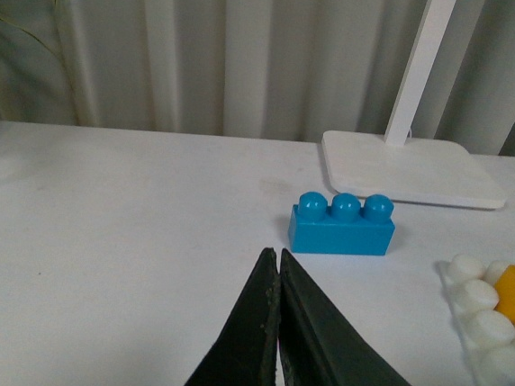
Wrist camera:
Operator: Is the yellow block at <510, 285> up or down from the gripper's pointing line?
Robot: Go down.
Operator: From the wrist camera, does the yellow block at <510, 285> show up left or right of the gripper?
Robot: Right, judging by the image.
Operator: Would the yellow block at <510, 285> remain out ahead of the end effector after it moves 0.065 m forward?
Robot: yep
